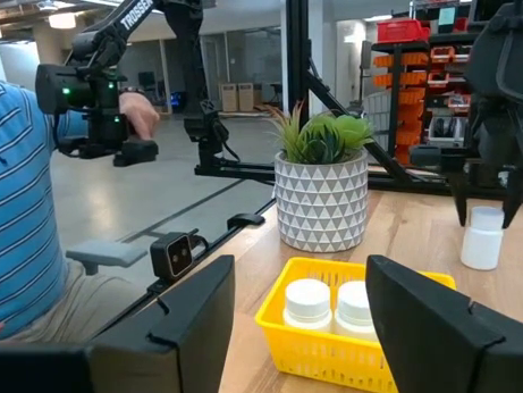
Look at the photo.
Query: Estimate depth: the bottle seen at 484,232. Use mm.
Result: 428 millimeters.
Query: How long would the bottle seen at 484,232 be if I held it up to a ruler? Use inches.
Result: 2.9 inches.
